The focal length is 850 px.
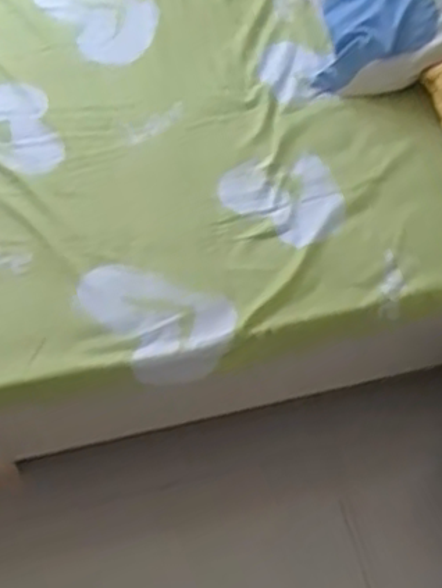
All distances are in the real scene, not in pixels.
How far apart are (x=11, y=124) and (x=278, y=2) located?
0.494 meters

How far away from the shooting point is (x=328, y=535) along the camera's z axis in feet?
4.844

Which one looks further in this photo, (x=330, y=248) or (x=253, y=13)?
(x=253, y=13)

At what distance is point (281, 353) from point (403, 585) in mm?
544

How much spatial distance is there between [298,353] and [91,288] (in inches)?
11.73

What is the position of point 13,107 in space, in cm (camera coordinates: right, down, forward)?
(-31.8, -28.6, 130.2)

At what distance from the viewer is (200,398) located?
127.6cm

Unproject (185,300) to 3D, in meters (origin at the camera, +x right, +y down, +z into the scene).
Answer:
(-0.047, 0.009, 1.131)

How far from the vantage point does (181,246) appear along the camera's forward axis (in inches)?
47.13

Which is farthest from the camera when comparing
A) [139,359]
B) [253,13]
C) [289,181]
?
[253,13]

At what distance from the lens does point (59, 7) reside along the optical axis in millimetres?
1364

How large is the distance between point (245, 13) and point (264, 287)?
1.728 ft

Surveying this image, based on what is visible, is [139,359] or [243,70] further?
[243,70]

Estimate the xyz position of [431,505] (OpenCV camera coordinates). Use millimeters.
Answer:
(354, 354, 1431)

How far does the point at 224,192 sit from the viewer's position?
1.219 m

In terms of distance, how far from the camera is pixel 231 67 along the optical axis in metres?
1.330

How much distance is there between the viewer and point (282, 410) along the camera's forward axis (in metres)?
1.385

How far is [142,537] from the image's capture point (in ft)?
4.851

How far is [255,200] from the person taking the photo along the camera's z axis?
1.216m

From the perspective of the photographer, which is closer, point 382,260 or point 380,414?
point 382,260

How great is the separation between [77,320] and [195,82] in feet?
1.418

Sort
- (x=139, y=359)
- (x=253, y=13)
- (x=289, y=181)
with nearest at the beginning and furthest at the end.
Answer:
(x=139, y=359) < (x=289, y=181) < (x=253, y=13)

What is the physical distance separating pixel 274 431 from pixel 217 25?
0.676 m
